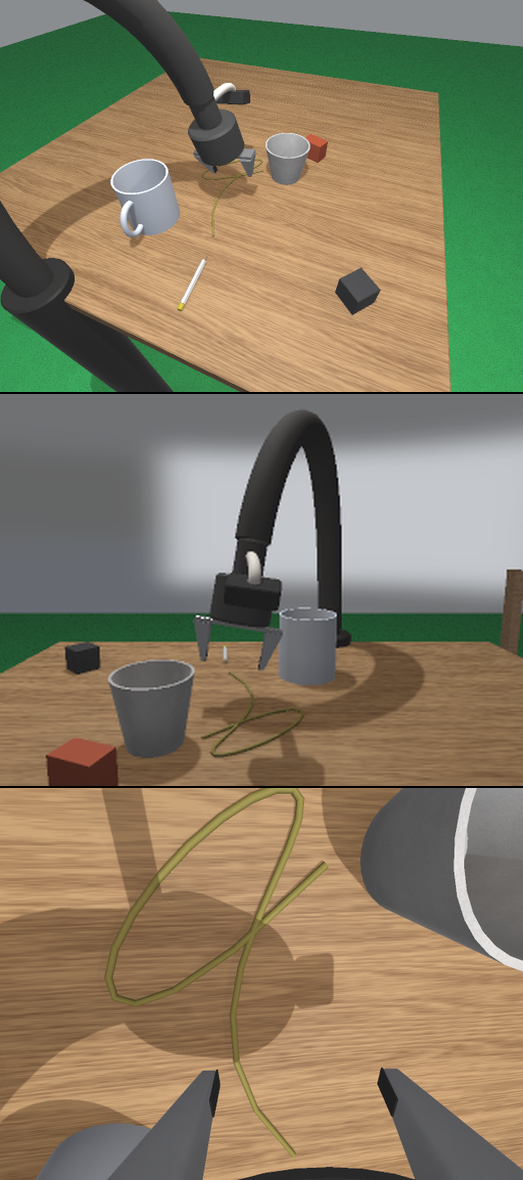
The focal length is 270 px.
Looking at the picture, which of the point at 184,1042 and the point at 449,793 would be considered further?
the point at 184,1042

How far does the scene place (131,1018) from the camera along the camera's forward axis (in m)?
0.16

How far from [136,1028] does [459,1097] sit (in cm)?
24.3

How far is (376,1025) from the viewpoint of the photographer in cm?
18.1

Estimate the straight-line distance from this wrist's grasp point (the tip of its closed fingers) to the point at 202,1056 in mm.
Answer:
74

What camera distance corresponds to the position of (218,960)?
149 mm

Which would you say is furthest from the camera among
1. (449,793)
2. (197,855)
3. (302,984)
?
(302,984)

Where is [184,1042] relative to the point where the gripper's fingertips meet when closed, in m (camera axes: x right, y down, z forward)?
(-0.063, -0.005, 0.047)

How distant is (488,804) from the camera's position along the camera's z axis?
129 millimetres

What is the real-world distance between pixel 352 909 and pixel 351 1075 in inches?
4.47

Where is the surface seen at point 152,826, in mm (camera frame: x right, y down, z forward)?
(-51, -74, 128)

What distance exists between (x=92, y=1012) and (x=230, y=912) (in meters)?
0.10

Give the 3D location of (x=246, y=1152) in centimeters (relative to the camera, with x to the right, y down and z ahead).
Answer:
(-1.1, 12.4, 20.1)

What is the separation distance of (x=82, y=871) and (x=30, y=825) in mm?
26

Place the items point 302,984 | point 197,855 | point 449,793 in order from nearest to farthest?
point 449,793, point 197,855, point 302,984

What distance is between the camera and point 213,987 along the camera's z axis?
0.16m

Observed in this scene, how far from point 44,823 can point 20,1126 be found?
174 millimetres

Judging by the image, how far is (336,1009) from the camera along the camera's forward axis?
17.3 cm

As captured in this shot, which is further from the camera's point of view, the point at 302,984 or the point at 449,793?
the point at 302,984

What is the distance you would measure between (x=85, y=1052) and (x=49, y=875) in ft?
0.32

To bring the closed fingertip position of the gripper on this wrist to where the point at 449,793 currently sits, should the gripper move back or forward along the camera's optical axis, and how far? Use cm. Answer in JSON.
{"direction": "back", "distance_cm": 4.5}

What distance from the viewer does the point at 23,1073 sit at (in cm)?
15.8

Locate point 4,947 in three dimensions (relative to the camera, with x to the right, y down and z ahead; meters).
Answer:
(-0.127, -0.018, 0.136)

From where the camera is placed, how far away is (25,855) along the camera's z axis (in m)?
0.12

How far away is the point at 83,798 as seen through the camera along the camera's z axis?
121 millimetres
